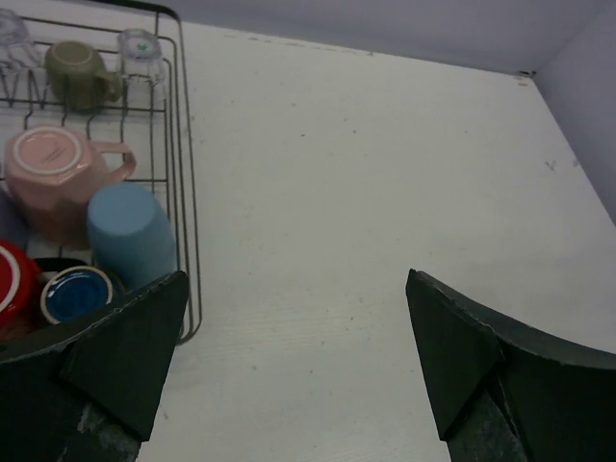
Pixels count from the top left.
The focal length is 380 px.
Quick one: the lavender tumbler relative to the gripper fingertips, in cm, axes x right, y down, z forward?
(-26.6, -2.8, 19.1)

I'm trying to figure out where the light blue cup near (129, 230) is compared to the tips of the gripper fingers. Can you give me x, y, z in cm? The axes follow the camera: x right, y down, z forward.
(-14.1, -2.7, 15.3)

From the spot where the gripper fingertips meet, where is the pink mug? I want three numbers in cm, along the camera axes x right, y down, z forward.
(-19.9, -7.7, 15.0)

